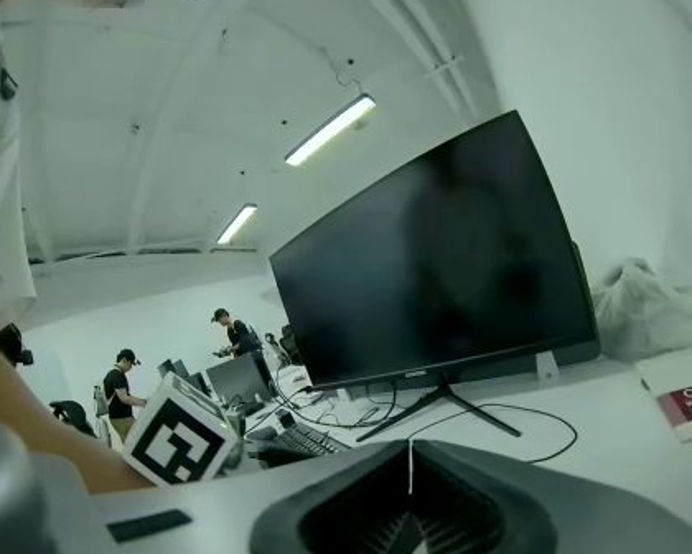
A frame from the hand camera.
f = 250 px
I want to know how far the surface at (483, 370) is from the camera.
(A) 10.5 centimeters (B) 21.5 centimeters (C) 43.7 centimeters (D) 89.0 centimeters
(C) 43.7 centimeters
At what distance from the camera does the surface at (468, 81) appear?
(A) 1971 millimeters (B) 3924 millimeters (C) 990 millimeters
(A) 1971 millimeters
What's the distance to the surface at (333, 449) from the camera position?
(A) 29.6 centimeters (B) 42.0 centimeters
(B) 42.0 centimeters
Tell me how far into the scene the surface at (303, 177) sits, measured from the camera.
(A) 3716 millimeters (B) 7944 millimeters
(A) 3716 millimeters
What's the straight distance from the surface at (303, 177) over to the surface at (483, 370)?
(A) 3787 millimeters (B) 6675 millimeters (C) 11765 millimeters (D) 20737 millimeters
(A) 3787 millimeters
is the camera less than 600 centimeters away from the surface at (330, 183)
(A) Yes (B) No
(A) Yes
